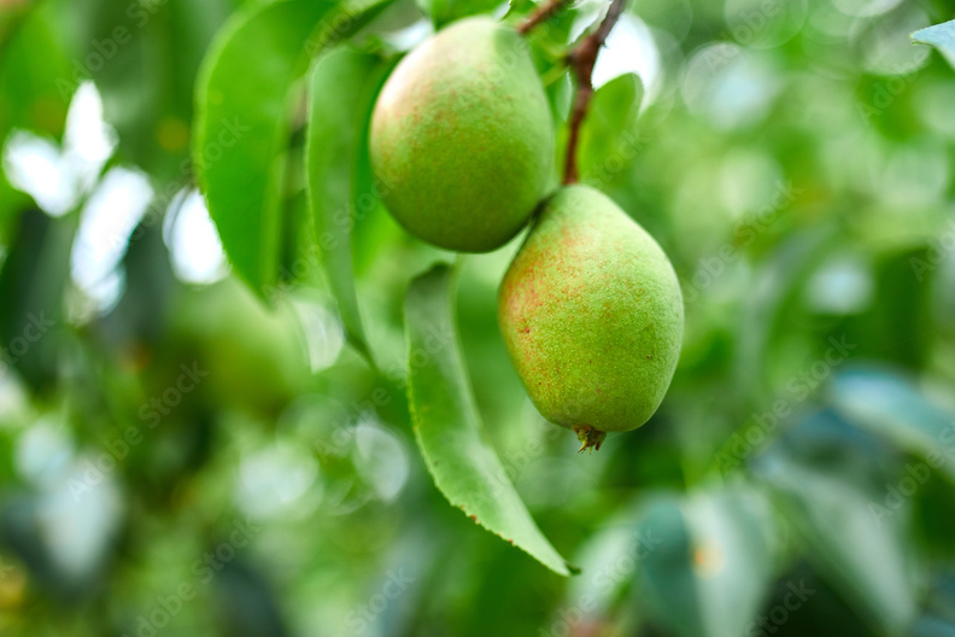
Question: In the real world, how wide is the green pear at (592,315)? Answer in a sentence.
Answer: My estimate is 4.2 centimeters.

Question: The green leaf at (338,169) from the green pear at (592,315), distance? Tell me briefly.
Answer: Roughly 9.8 centimeters.

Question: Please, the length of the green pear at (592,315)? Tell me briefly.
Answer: 6.1 centimeters end to end.

